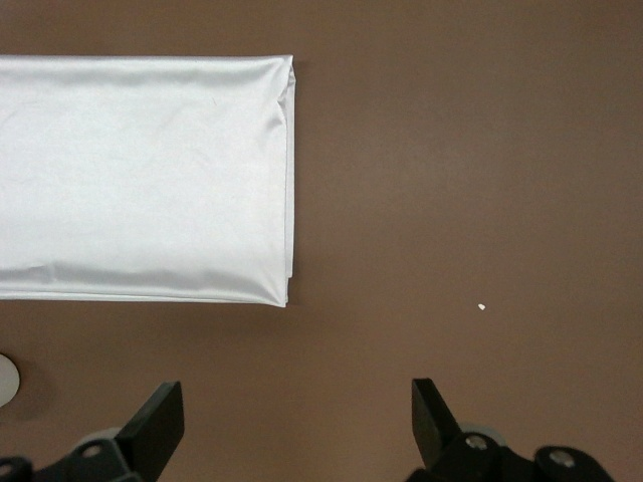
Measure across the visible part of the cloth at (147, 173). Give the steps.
Real size ≈ 34.6 cm
Opposite edges: (147, 57), (147, 299)
Apparent size = 299 - 57 = 242 px
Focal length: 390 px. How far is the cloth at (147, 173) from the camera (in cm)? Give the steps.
Depth = focal length × real size / apparent size = 390 × 34.6 / 242 = 55.8 cm
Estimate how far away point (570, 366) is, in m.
0.57
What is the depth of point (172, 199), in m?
0.56
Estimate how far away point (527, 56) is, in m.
0.53
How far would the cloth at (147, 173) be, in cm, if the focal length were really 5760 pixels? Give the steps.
Depth = focal length × real size / apparent size = 5760 × 34.6 / 242 = 823.5 cm
